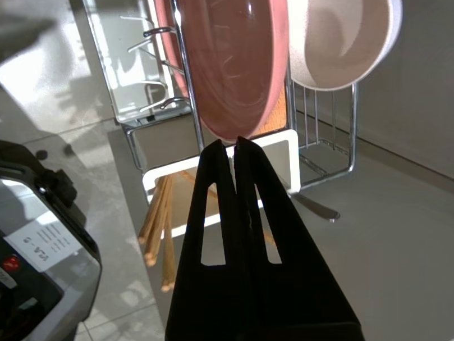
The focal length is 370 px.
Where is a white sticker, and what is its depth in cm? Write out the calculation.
Position in the image: (42, 240)
Endpoints: (22, 255), (66, 229)
Apparent span = sqrt((66 - 22)**2 + (255 - 229)**2) = 51 px
Physical span ~ 9.5 cm
Depth = focal length * physical span / apparent span = 370 * 9.5 / 51 = 68.9 cm
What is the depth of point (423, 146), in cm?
45.0
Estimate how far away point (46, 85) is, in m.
0.813
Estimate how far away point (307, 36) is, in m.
0.343
